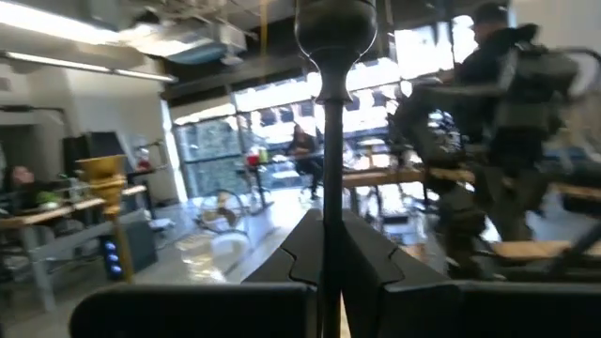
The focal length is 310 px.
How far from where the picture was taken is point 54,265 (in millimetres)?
3360

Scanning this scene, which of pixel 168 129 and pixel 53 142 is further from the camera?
pixel 168 129

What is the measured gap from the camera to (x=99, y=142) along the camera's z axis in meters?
3.90

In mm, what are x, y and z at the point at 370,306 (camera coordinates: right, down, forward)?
(15, 29, 65)

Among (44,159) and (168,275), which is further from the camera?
(44,159)

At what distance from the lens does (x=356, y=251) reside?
0.244 ft

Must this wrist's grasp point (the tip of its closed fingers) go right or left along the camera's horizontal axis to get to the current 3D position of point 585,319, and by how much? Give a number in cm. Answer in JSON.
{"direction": "right", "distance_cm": 2.4}

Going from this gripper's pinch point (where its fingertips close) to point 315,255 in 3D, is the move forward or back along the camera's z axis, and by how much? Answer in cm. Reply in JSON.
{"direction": "back", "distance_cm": 3.9}

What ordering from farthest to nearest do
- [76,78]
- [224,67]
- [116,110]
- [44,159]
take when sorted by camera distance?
[224,67] > [116,110] > [76,78] > [44,159]

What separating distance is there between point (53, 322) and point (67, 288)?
69.9 centimetres

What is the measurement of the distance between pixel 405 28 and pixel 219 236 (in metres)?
3.65

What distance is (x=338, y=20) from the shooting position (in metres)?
0.09

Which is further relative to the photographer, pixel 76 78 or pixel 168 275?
pixel 76 78

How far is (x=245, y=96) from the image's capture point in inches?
203.08

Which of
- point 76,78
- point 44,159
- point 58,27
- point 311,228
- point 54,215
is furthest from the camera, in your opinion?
point 76,78

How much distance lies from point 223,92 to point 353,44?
18.251 ft

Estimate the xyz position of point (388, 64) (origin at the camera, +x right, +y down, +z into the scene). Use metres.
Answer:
(1.154, -1.454, 4.083)

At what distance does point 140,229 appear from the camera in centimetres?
335.0

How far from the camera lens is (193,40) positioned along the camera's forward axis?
15.037ft

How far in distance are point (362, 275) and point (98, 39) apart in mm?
5281

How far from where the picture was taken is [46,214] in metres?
2.71

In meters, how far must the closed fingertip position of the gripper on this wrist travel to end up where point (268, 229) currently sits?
3.88

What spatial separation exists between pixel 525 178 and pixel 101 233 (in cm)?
380.8

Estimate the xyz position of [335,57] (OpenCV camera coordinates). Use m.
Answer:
(0.010, -0.035, 0.092)

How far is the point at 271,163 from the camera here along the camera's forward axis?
182.88 inches

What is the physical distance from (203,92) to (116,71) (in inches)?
53.23

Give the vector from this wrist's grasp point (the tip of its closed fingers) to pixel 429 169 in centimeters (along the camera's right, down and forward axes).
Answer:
(15.9, -2.3, 29.6)
